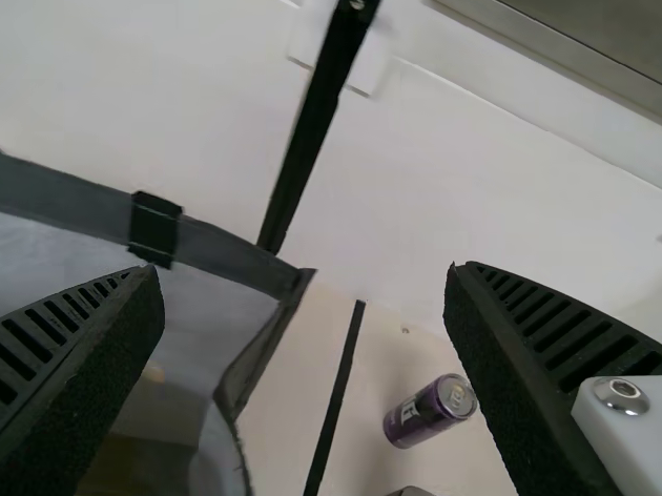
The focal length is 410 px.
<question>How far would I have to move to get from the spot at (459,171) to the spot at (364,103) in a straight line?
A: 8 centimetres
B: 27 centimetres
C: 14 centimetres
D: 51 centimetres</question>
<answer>C</answer>
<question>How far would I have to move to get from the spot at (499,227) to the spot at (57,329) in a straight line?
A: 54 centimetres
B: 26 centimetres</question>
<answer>A</answer>
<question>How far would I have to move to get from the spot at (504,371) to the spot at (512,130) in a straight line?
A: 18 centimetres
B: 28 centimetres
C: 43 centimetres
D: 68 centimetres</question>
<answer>C</answer>
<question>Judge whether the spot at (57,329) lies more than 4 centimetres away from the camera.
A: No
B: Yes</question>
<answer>B</answer>
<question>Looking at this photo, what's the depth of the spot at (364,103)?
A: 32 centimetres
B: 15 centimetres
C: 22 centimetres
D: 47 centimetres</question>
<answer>D</answer>
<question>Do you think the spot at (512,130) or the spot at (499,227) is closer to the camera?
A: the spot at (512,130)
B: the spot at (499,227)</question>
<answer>A</answer>
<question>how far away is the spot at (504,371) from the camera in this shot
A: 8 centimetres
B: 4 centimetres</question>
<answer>A</answer>
